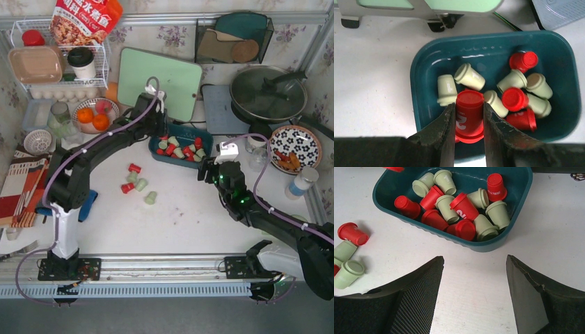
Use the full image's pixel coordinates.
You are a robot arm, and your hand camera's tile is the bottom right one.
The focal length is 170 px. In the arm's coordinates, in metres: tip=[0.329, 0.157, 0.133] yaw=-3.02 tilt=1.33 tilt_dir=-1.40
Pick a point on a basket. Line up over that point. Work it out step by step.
Basket: at (521, 178)
Going straight down, the gripper lands at: (486, 287)
Error right in the image ≈ 0.067 m
Error up in the image ≈ 0.163 m
Image right, in the arm's axes = (cos(yaw), sin(yaw)) = (cos(-3.02), sin(-3.02)) = (-0.993, -0.121)
Image up, in the arm's axes = (-sin(yaw), cos(yaw)) = (0.121, -0.993)
Move = error right × image right + error up × image up = 0.067 × (-0.993, -0.121) + 0.163 × (0.121, -0.993) = (-0.047, -0.170) m
Goal = tip + move = (0.329, 0.157) + (-0.047, -0.170) = (0.282, -0.013) m
Length of the move = √((-0.047)² + (-0.170)²) = 0.176 m
Lined up already (within 0.02 m)? 0.176 ≥ 0.02, so no
